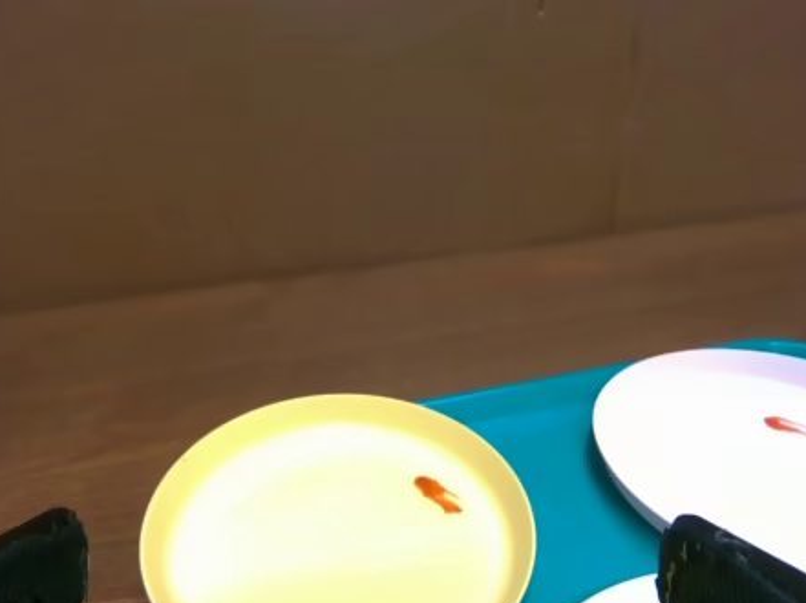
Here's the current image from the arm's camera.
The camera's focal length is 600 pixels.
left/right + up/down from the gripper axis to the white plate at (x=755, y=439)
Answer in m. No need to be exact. 0.22 right; 0.13 down
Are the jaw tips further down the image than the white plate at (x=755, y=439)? yes
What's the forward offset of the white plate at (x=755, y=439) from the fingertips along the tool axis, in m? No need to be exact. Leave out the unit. 0.20
